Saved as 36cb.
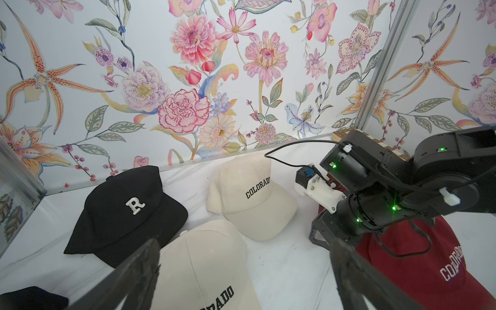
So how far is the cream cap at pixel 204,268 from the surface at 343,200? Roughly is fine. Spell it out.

nine inches

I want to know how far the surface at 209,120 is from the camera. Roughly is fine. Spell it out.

twenty-three inches

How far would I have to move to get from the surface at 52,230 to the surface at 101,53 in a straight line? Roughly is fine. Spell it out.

sixteen inches

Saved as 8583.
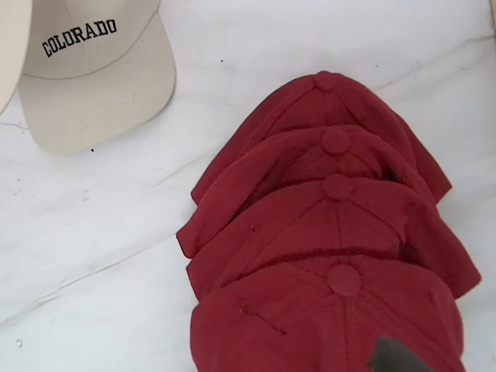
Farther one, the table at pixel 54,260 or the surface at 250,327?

the table at pixel 54,260

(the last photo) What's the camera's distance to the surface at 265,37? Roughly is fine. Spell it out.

sixteen inches

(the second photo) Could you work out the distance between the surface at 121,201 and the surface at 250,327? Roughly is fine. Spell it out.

seven inches

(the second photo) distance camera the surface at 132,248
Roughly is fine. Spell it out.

fourteen inches

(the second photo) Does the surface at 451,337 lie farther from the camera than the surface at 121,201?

no

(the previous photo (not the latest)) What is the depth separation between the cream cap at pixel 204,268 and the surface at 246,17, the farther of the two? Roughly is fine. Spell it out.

nine inches

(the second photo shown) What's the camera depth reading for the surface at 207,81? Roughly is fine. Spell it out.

sixteen inches

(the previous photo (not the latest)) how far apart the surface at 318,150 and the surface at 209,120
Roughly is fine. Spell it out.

sixteen inches

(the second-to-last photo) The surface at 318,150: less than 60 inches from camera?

yes

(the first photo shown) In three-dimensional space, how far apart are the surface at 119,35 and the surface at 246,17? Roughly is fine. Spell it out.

thirteen inches

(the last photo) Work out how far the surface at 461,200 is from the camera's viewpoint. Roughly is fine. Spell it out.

fifteen inches

